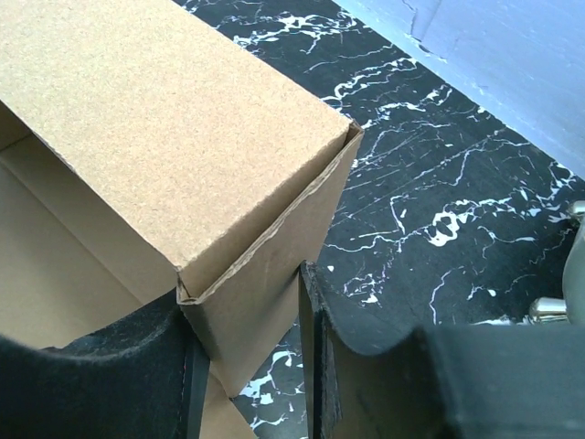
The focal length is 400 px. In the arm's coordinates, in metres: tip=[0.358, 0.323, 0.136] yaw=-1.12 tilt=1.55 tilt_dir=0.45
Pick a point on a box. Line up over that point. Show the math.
Box: pixel (173, 150)
Spot straight below the gripper: (256, 270)
Offset right in the image ≈ -0.025 m
Offset up in the image ≈ -0.007 m (as if seen from straight overhead; perspective puts the point's pixel above the landing spot)
Image right, in the arm's axes = (cos(yaw), sin(yaw)) = (cos(-1.12), sin(-1.12)) = (0.436, -0.900)
Image up, in the arm's axes = (-sin(yaw), cos(yaw)) = (0.900, 0.436)
Move = offset right × image right + offset up × image up = -0.025 × (0.436, -0.900) + (-0.007) × (0.900, 0.436) = (-0.017, 0.019) m
Goal = tip + move = (0.358, 0.323) + (-0.017, 0.019) = (0.341, 0.342) m
Distance to move = √((-0.017)² + 0.019²) = 0.025 m
Already lined up (within 0.02 m)? 0.025 ≥ 0.02, so no
